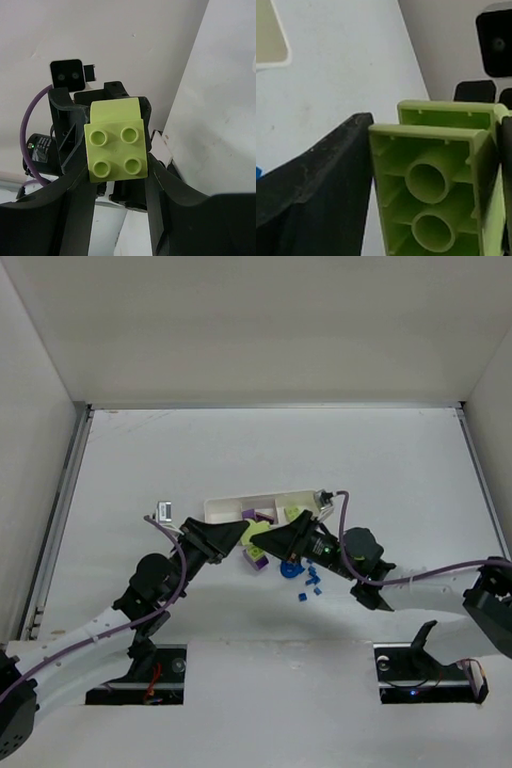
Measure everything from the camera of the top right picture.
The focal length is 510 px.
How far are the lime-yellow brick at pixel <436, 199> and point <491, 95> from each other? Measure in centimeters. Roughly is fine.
approx. 14 cm
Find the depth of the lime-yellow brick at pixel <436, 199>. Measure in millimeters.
approx. 138 mm
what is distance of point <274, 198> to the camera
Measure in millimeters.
approx. 90 mm
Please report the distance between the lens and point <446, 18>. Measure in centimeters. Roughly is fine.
approx. 83 cm
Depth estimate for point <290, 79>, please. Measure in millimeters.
approx. 490 mm
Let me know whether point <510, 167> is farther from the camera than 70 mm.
yes
